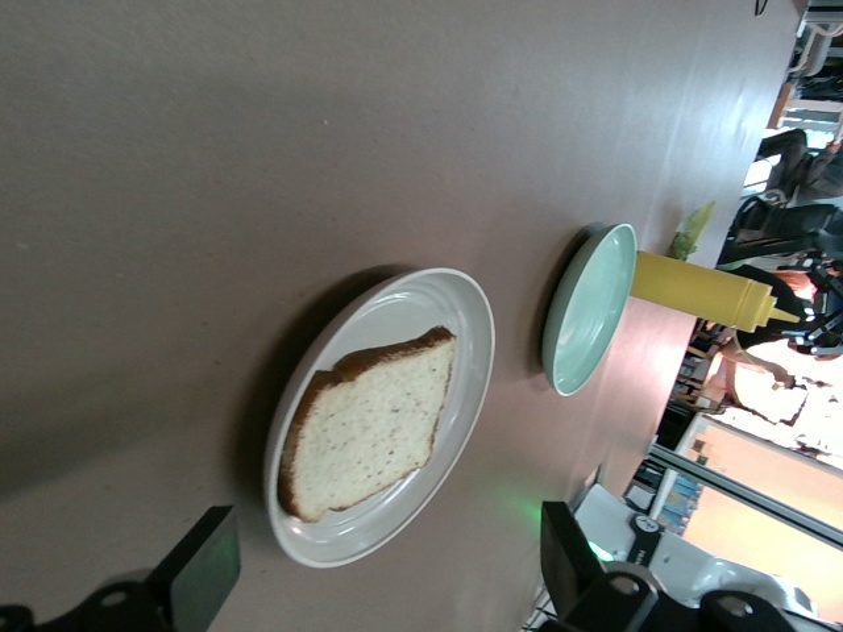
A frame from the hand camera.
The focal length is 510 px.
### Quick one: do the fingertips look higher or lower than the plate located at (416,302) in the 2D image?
Lower

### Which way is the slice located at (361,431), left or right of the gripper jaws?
Left

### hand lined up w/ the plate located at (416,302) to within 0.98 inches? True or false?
False

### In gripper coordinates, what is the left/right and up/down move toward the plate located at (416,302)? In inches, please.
Right 0.2 inches / up 2.4 inches

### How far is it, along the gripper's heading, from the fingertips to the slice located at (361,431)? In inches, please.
5.4 inches

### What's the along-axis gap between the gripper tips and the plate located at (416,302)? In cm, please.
16.5 centimeters

